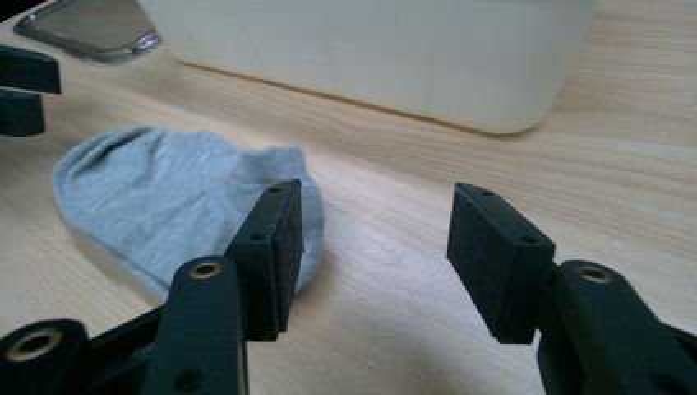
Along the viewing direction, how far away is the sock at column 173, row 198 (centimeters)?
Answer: 18.0
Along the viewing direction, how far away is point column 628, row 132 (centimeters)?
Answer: 17.6
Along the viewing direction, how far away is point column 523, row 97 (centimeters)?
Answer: 16.1
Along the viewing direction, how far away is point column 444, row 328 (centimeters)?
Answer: 13.0
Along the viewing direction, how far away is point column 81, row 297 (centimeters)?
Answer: 16.0
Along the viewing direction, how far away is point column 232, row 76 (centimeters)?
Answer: 25.9
